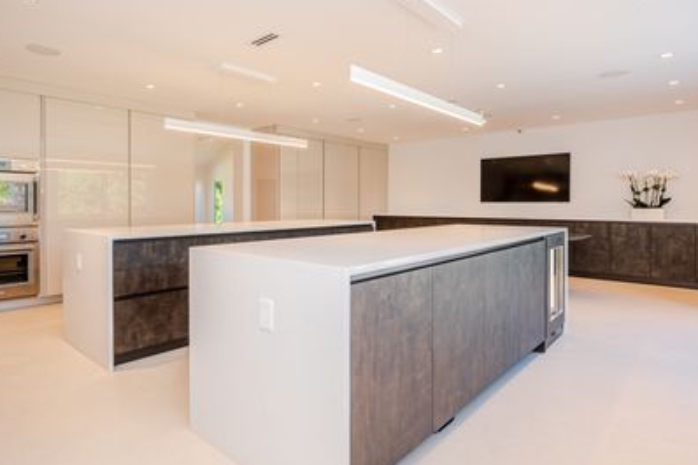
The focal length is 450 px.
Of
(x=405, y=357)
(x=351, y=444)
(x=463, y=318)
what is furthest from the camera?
(x=463, y=318)

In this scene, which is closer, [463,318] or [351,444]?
[351,444]

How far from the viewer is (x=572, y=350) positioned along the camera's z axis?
3988 millimetres

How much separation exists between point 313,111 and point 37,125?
11.5ft

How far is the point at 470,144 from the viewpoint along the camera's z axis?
29.7ft

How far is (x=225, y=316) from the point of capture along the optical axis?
2.10 m

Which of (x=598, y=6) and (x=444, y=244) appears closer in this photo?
(x=444, y=244)

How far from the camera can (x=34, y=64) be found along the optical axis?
385 cm

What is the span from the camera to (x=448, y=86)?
5134 mm

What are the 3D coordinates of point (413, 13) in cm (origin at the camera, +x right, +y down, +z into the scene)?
(42, -151, 308)

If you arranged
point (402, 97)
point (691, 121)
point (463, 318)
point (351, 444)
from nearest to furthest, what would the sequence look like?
1. point (351, 444)
2. point (463, 318)
3. point (402, 97)
4. point (691, 121)

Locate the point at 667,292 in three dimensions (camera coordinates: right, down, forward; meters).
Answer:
(4.17, 0.76, 6.71)

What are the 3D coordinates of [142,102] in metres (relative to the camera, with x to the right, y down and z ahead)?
(-2.69, -1.69, 5.44)

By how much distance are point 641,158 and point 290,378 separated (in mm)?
7480

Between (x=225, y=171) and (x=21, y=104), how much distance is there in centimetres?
406

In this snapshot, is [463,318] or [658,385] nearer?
[463,318]

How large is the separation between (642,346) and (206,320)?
3.70 m

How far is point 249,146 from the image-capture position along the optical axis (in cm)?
758

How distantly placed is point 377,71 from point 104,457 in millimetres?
3864

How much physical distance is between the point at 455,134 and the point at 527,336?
6015 millimetres

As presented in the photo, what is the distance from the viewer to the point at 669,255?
7.10m

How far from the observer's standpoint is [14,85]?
14.1 ft

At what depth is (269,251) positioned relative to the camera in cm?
217
